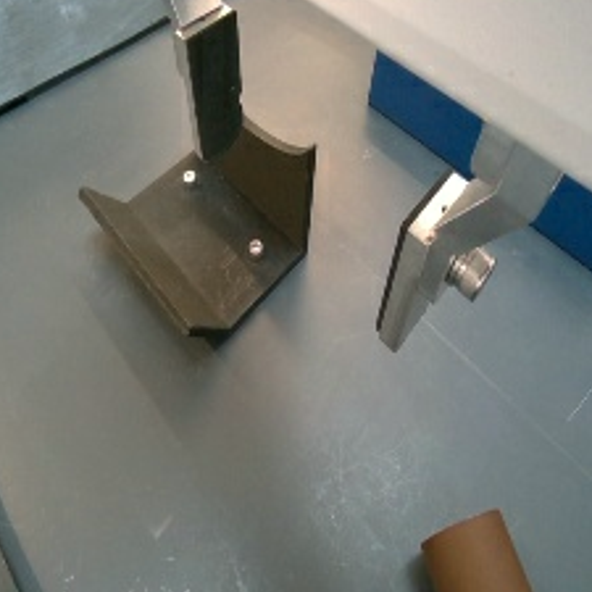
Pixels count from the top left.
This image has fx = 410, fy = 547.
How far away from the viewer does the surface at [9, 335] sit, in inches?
10.3
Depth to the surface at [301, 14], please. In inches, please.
17.9
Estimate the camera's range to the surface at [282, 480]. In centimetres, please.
23.1
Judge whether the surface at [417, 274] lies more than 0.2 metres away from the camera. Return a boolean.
False
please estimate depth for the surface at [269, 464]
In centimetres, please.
23.5
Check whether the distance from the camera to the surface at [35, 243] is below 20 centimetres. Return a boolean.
False
